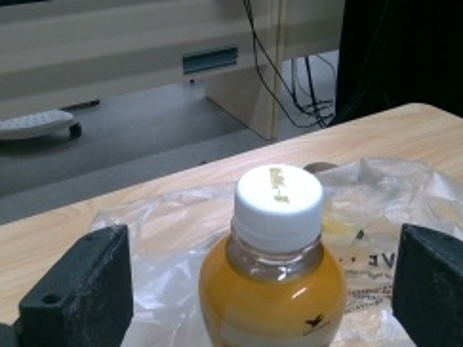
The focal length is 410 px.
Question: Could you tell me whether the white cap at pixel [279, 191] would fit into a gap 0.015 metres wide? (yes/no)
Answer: No

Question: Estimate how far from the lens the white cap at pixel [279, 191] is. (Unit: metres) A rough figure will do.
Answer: 0.14 metres

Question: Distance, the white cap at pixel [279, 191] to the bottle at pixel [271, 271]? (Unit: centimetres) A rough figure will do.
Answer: 3 centimetres

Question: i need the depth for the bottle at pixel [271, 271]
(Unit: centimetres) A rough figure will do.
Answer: 14 centimetres

